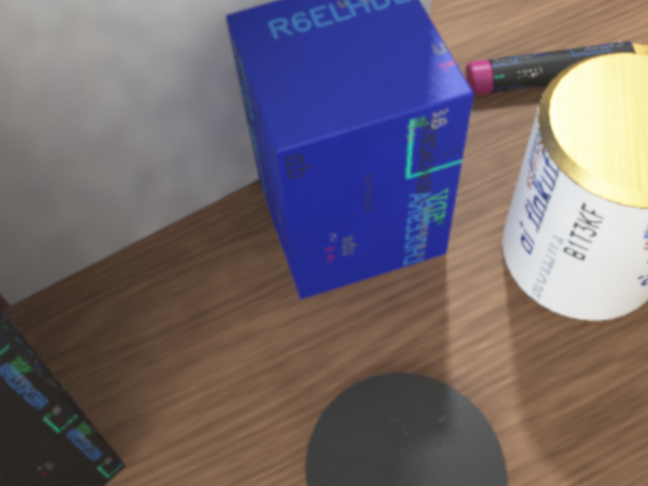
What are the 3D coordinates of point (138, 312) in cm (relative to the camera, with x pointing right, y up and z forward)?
(-9.3, -3.5, 40.7)

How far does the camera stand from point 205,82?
1.172 ft

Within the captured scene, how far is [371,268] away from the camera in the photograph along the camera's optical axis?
402 mm

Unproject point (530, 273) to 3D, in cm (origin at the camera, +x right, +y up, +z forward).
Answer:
(9.4, -1.3, 38.3)

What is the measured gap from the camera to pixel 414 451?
367 mm

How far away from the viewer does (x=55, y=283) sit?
0.417 m

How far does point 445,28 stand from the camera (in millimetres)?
488

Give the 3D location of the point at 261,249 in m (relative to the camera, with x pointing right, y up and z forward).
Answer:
(-0.033, -0.003, 0.422)

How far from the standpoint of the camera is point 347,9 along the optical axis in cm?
32.5

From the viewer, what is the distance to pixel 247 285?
412mm

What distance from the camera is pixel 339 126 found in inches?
11.72

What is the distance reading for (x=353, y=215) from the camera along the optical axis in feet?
1.154
